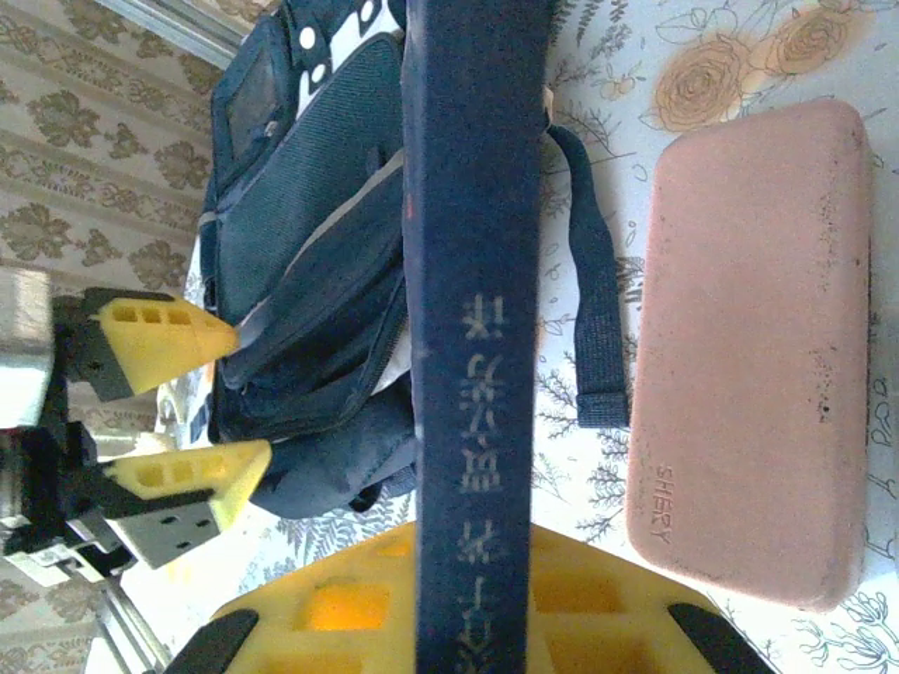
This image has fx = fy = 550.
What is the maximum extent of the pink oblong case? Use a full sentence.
The length of the pink oblong case is about 15.8 centimetres.

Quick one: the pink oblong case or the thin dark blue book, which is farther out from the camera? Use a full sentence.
Seen from the camera, of the thin dark blue book and the pink oblong case the further one is the pink oblong case.

